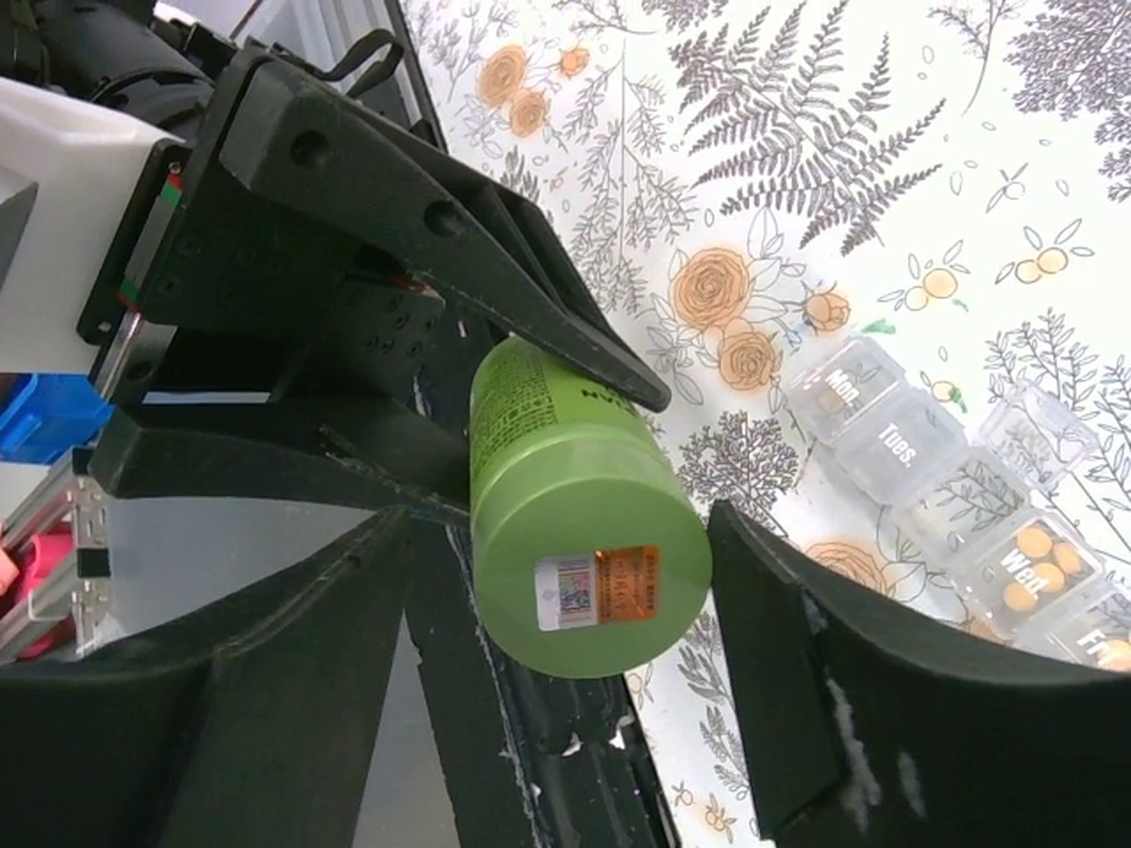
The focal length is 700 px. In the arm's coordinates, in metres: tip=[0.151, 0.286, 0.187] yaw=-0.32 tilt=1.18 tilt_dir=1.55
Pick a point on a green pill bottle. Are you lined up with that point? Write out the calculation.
Green pill bottle: pixel (591, 548)
Where the gripper would land if lowered straight down: (559, 520)
Gap right in the image ~ 0.012 m
Gap up in the image ~ -0.007 m
Image right, in the arm's axes = (cos(yaw), sin(yaw)) = (cos(-0.32), sin(-0.32)) = (0.949, -0.315)
Image up, in the arm's axes = (-sin(yaw), cos(yaw)) = (0.315, 0.949)
Move = gap right * image right + gap up * image up = 0.012 * (0.949, -0.315) + (-0.007) * (0.315, 0.949) = (0.009, -0.010) m
New position = tip + move = (0.151, 0.286) + (0.009, -0.010) = (0.160, 0.276) m
Length of the move = sqrt(0.009**2 + (-0.010)**2) = 0.013 m
Lined up (within 0.02 m)? 0.013 < 0.02, so yes
